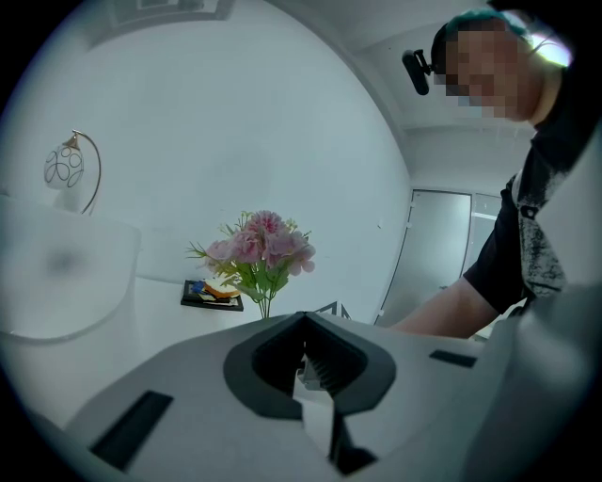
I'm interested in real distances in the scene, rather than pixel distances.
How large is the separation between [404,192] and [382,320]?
1861 mm

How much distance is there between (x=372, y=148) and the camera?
3.325ft

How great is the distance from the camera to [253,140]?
49.5cm

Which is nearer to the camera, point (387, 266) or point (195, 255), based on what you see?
point (195, 255)

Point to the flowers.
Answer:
(262, 247)

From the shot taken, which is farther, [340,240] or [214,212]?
[340,240]

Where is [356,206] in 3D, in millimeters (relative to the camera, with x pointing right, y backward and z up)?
(404, -990, 255)

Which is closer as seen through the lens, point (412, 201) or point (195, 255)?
point (195, 255)

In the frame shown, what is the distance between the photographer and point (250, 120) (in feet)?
1.52

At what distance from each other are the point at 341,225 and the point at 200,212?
0.79 metres

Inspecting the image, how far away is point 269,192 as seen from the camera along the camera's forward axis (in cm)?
59.0

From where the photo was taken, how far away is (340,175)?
831mm

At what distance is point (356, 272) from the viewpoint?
1.14 metres

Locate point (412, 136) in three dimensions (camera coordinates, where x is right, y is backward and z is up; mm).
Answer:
(1896, -1731, 1811)

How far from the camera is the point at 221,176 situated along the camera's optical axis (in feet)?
1.52

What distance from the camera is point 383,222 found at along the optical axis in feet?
4.29

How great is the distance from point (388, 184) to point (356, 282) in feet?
3.41

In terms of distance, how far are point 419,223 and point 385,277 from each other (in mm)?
970

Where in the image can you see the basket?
[57,273]
